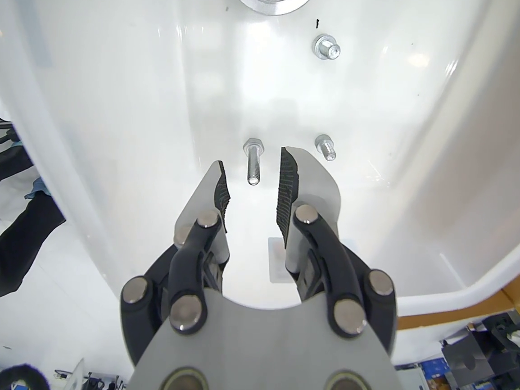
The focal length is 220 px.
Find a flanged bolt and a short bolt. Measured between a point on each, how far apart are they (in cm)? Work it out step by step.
Flanged bolt: pixel (326, 47), depth ≈ 11.8 cm
Short bolt: pixel (324, 147), depth ≈ 15.2 cm
Difference across the image ≈ 5.4 cm
Depth difference = 15.2 - 11.8 = 3.4 cm
Distance = √(difference across the image² + depth difference²) = √(5.4² + 3.4²) = 6.4 cm
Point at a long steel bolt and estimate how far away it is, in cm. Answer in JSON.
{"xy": [253, 161], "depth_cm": 14.3}
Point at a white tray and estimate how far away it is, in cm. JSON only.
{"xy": [448, 125], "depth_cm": 15.6}
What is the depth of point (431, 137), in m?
0.162
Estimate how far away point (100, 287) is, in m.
1.662
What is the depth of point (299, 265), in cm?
8.6
